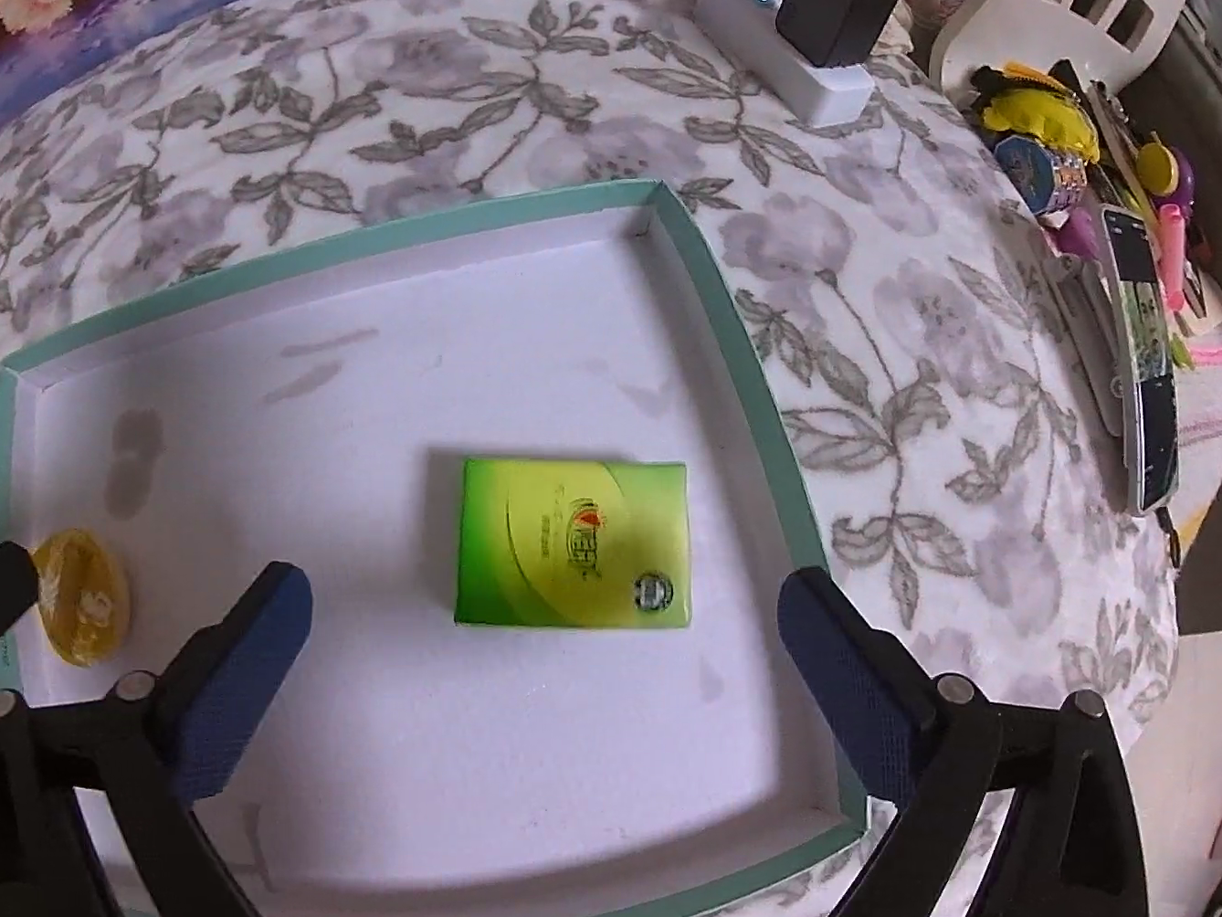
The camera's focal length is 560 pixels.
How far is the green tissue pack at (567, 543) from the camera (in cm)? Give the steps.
True size ≈ 6.1 cm
Edge pixels: (460, 541), (688, 547)
Size in the image = √((688 - 460)² + (547 - 541)²) = 228 px
Depth = focal length · true size / size in the image = 560 · 6.1 / 228 = 15.0 cm
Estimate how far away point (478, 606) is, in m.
0.14
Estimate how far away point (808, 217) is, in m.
0.22
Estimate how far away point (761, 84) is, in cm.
25.5
